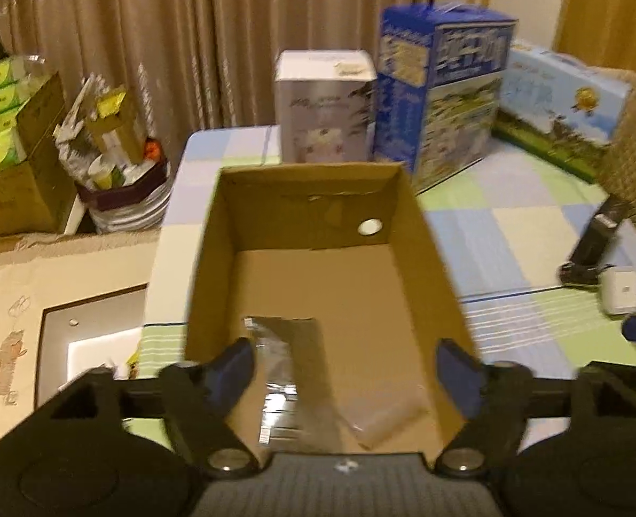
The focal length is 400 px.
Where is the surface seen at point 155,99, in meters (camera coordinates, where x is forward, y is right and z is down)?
(1.503, -0.707, -0.671)

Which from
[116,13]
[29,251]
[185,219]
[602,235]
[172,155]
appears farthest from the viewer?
[172,155]

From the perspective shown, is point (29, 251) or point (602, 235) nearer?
point (602, 235)

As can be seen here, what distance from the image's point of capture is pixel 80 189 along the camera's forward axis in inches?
40.32

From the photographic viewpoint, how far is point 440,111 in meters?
0.512

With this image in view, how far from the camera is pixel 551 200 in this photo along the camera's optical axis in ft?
2.003

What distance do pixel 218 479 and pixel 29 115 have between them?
1.174 metres

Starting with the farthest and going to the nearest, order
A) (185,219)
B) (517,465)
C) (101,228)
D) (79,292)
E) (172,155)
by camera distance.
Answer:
(172,155)
(101,228)
(79,292)
(185,219)
(517,465)

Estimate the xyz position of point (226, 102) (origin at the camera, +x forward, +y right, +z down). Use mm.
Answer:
(1528, -388, -640)

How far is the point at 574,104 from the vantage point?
1.920 feet

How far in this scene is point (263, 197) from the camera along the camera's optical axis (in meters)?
0.461

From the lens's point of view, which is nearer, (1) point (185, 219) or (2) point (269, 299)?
(2) point (269, 299)

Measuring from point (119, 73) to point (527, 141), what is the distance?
1557 millimetres

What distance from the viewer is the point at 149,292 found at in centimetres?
47.3

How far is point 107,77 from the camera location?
54.72 inches

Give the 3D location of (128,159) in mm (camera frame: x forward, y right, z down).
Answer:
(1033, -550, -278)

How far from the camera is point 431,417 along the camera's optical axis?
1.175 ft

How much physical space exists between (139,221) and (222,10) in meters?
0.836

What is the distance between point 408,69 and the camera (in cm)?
47.3

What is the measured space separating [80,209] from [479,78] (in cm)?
117.6

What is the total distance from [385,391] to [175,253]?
0.326 m

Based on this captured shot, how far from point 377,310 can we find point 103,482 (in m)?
0.416

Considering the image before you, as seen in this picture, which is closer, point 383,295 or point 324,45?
point 383,295
